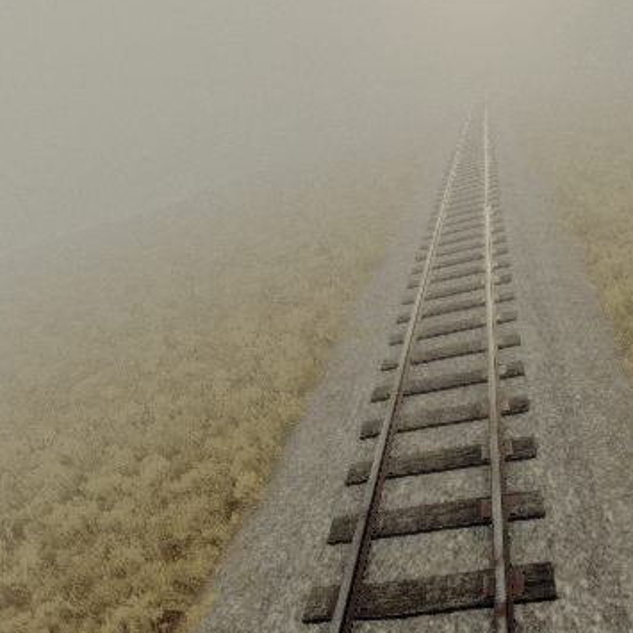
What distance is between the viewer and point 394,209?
80.7 ft

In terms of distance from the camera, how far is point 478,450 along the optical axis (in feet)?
22.7

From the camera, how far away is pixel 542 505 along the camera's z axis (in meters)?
5.58

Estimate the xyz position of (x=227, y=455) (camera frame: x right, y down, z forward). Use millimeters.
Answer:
(-1519, 2444, 10047)

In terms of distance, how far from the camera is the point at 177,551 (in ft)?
27.7

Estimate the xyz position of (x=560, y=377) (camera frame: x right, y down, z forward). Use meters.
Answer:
(3.71, 0.89, 8.19)

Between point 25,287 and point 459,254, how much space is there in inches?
1187

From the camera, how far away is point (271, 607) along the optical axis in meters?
5.89

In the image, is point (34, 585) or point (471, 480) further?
point (34, 585)

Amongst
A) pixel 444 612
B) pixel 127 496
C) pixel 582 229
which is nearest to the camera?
pixel 444 612

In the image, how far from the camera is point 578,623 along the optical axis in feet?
13.8

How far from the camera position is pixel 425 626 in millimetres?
4770

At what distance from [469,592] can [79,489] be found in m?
8.78

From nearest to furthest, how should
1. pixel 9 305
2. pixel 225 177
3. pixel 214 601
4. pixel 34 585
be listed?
pixel 214 601, pixel 34 585, pixel 9 305, pixel 225 177

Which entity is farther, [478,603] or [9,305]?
[9,305]

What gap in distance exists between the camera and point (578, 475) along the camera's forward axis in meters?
6.01

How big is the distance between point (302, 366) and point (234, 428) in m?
1.82

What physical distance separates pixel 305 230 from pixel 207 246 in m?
6.60

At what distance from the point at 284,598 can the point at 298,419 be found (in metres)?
4.42

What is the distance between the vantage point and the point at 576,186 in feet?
64.2

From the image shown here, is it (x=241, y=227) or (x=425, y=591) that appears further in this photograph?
(x=241, y=227)

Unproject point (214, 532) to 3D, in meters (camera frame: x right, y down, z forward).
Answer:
(-1.41, 3.03, 7.93)
